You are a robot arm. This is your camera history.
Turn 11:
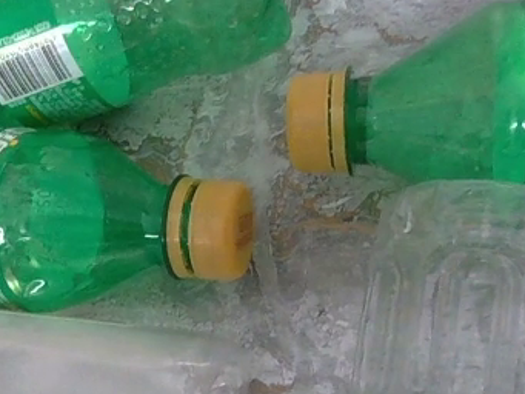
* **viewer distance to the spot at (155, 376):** 0.151 m
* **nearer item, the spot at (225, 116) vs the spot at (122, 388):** the spot at (122, 388)
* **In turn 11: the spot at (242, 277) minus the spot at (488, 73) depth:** 0.056 m
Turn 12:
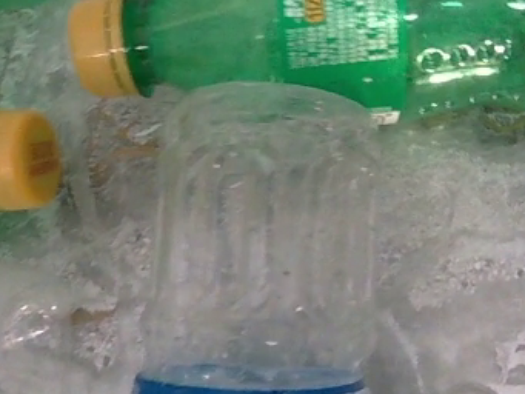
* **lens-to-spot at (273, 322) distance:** 0.132 m
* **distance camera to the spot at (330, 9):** 0.149 m
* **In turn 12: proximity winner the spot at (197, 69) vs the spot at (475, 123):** the spot at (197, 69)
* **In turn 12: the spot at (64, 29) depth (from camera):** 0.226 m
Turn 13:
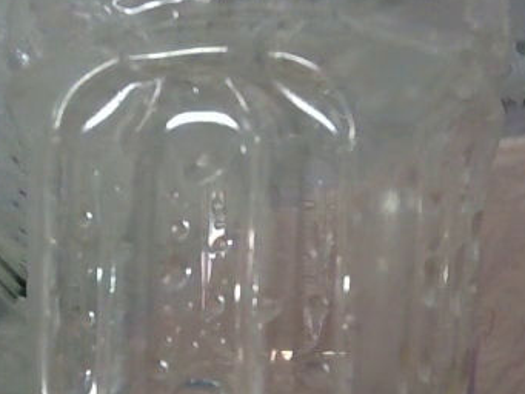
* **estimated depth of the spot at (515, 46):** 0.281 m
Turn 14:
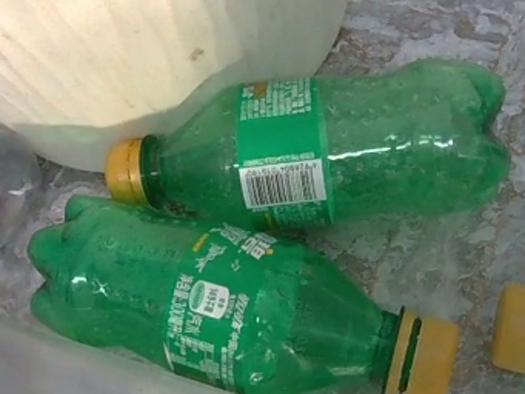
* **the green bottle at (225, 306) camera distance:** 0.197 m
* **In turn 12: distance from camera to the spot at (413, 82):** 0.157 m
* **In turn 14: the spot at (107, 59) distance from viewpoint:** 0.218 m
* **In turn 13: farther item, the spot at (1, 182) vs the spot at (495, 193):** the spot at (1, 182)
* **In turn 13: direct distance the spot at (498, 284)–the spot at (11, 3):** 0.342 m
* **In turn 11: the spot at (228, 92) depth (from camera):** 0.231 m
